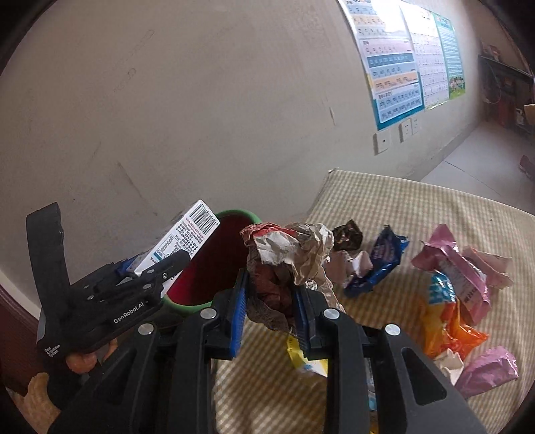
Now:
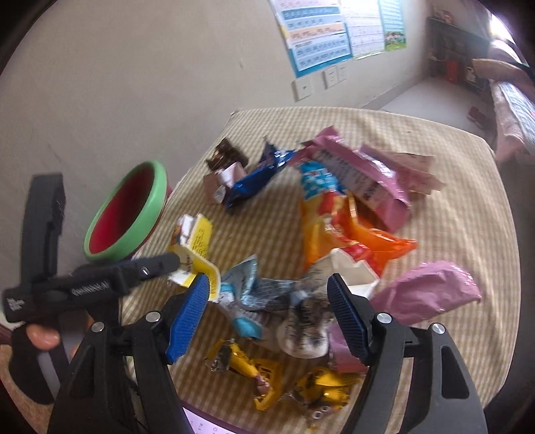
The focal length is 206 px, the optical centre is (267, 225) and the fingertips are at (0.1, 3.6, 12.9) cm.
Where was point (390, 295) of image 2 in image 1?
[468, 377]
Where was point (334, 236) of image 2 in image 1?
[445, 336]
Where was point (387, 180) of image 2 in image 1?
[482, 286]
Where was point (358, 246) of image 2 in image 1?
[457, 343]
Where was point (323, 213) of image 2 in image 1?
[443, 320]
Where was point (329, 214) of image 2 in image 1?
[447, 321]
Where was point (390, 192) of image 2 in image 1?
[482, 296]
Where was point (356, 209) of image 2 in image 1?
[459, 312]
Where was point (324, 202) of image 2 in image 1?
[445, 310]
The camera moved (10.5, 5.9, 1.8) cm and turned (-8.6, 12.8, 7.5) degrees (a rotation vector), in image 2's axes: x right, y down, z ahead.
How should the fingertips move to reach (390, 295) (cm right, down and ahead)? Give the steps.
Same point in image 1: (468, 377)
Lens distortion: too large to triangulate
Estimated depth ≈ 12.6 cm
Right of the camera ≈ 9.0 cm
Down from the camera ≈ 5.2 cm
Offset = (right, down, depth) - fingertips = (9.0, 5.2, 12.6) - (0.1, 3.6, 12.9) = (8.9, 1.6, -0.3) cm
Between the fingers? no
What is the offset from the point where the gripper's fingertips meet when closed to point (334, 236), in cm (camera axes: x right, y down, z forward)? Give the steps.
Same point in image 1: (445, 336)
Lens distortion: too large to triangulate
Estimated depth ≈ 15.8 cm
Right of the camera ≈ 5.3 cm
Down from the camera ≈ 0.9 cm
Offset = (right, down, depth) - fingertips = (5.3, 0.9, 15.8) - (0.1, 3.6, 12.9) = (5.2, -2.7, 2.9) cm
Between the fingers? no
